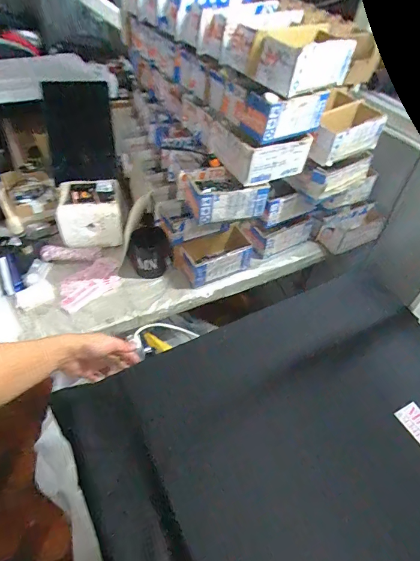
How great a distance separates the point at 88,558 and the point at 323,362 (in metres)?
0.605

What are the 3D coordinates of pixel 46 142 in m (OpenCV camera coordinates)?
(-0.552, -0.465, 1.191)

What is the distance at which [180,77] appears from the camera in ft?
2.622

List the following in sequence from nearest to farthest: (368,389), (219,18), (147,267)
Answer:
(368,389) < (219,18) < (147,267)

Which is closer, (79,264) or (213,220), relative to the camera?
(213,220)

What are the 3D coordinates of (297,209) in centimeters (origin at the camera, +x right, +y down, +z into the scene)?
(22.0, -17.8, 88.2)

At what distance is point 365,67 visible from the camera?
0.842 m

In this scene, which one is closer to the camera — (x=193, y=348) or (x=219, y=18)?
(x=193, y=348)

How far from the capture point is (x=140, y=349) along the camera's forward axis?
80.8 cm

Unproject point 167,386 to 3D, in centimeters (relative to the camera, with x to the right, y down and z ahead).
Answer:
(-6.4, 16.0, 53.3)

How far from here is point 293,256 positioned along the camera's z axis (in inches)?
36.14

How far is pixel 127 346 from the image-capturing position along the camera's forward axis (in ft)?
2.031

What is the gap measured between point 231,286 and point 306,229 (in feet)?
0.834

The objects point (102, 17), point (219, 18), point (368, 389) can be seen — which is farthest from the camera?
point (102, 17)

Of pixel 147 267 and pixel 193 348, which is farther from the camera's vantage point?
pixel 147 267

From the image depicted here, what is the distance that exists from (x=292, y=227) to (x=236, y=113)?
1.046 ft

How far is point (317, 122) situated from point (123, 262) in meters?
0.521

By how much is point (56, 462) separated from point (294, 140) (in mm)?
823

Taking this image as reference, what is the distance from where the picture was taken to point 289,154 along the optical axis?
27.55 inches

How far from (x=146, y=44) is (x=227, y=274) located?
1.966 ft

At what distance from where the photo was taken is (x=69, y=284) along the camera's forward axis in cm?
81.9

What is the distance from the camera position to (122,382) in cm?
53.3

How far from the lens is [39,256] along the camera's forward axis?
83.4 cm
